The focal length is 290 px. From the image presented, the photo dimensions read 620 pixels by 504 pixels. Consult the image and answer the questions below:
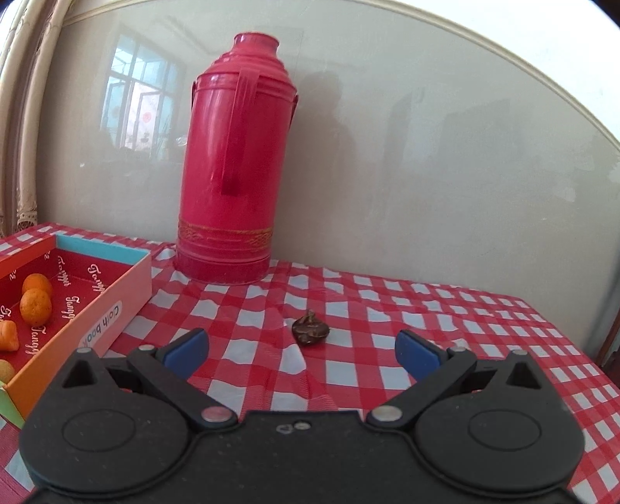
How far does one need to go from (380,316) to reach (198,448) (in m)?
0.344

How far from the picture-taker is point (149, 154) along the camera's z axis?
467 millimetres

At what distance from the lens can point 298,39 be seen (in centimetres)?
40.0

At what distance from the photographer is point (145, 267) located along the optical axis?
0.283 meters

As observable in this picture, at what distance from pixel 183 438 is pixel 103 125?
644 millimetres

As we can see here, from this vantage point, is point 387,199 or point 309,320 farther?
point 387,199

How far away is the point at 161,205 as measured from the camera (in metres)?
0.499

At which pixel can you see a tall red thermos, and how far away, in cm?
[236,163], 32.6 cm

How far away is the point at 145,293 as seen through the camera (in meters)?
0.293

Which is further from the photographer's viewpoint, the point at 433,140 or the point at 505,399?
the point at 433,140

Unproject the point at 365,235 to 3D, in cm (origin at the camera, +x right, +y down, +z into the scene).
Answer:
(11.2, -5.1, 51.8)

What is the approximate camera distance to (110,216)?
50.2 centimetres

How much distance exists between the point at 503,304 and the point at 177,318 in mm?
582

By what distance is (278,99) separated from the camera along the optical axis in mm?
324

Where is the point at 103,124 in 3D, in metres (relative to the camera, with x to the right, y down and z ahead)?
(-0.417, -0.291, 0.441)

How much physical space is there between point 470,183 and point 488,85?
0.731ft

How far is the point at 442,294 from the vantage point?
1.574ft

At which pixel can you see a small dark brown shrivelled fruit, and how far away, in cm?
(310, 330), 28.5 cm

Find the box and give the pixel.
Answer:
[116,306]

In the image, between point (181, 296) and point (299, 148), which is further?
point (299, 148)
